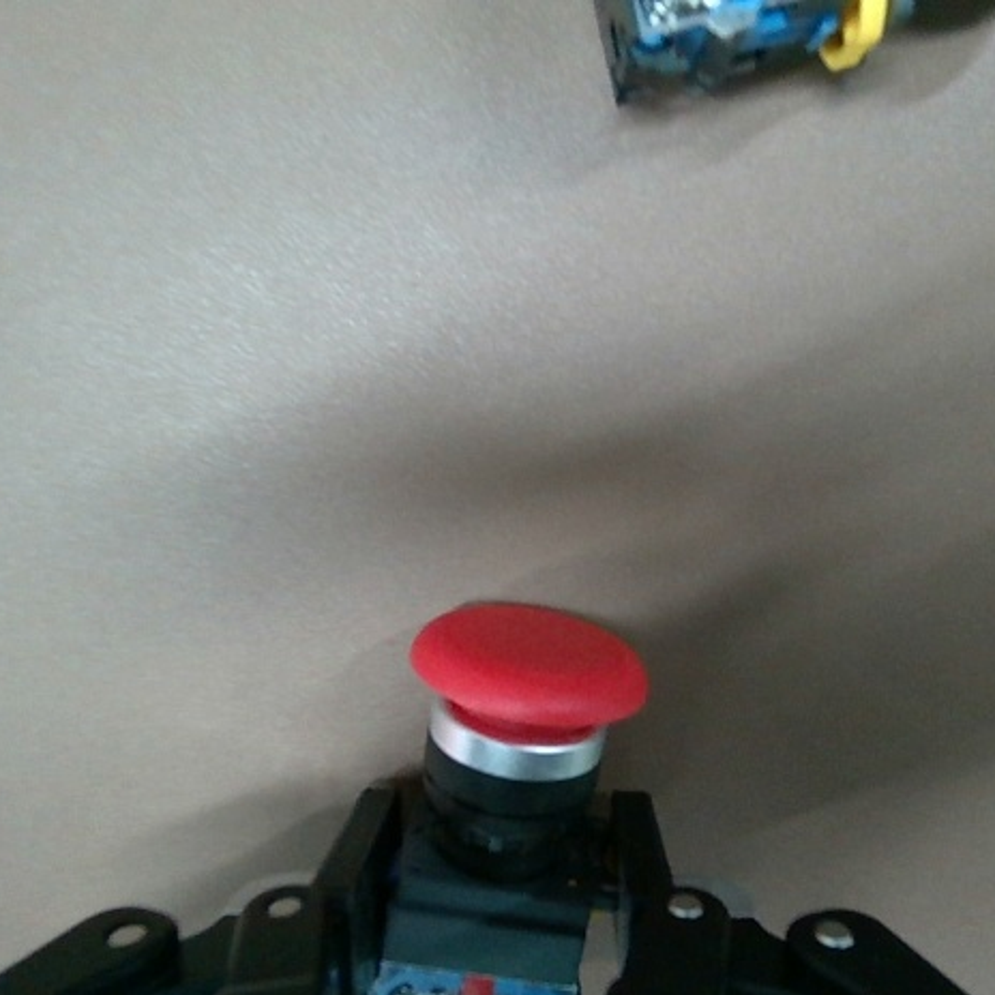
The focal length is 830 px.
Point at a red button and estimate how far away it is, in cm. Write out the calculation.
Location: (528, 674)
Opposite edges: (419, 673), (644, 673)
Size in pixels = 644 - 419 = 225 px
Real size ~ 3.9 cm
Depth = focal length * real size / size in pixels = 830 * 3.9 / 225 = 14.4 cm
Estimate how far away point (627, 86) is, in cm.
13.3
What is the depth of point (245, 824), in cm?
15.5
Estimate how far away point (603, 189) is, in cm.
13.8
